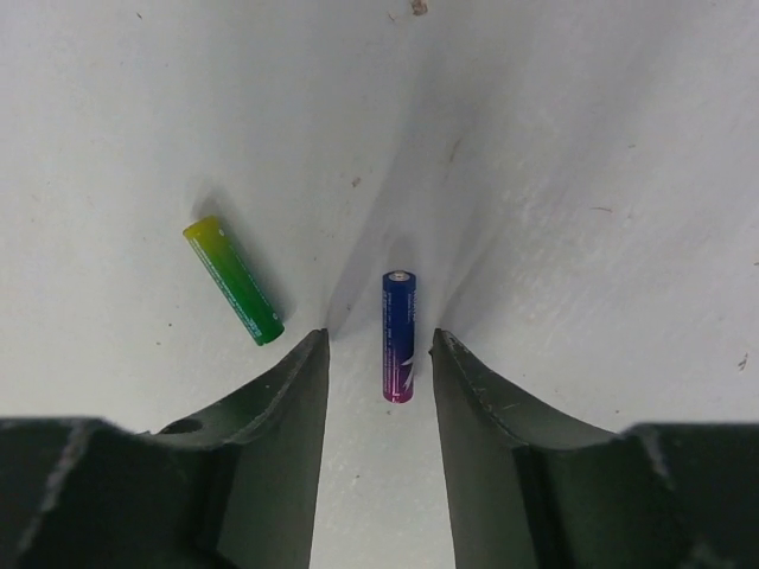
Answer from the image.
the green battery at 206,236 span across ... 1 cm
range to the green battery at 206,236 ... 14 cm
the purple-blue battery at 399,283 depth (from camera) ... 14 cm
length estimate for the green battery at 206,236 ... 4 cm
